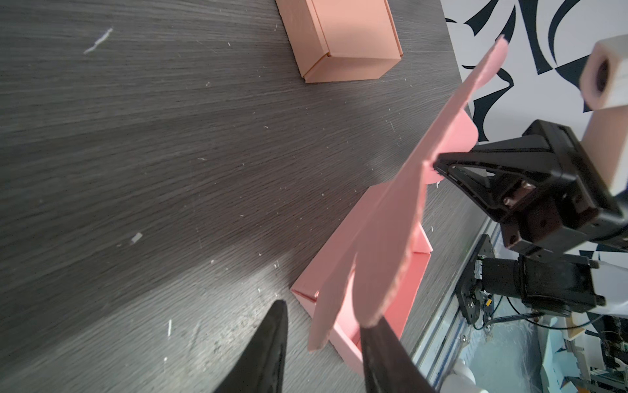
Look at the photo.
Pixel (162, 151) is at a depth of 5.9 in.
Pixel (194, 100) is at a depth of 6.5 in.
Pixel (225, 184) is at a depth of 6.8 in.
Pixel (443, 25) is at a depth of 20.9 in.
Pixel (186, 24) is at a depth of 6.7 in.
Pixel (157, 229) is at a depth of 5.6 in.
